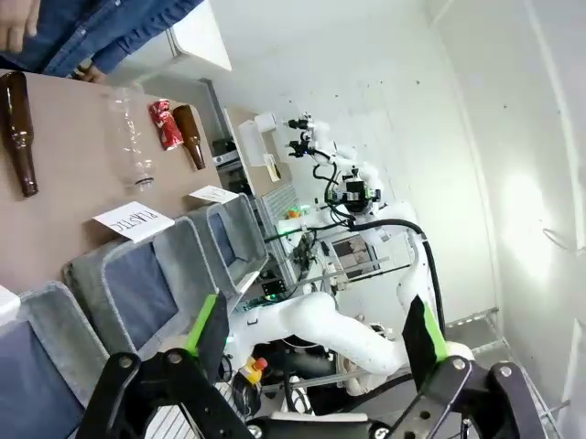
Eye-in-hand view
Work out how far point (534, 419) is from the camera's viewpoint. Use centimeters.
~6.3 cm.

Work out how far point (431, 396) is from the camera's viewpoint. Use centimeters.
~7.7 cm.

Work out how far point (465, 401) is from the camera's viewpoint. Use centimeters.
~8.6 cm.

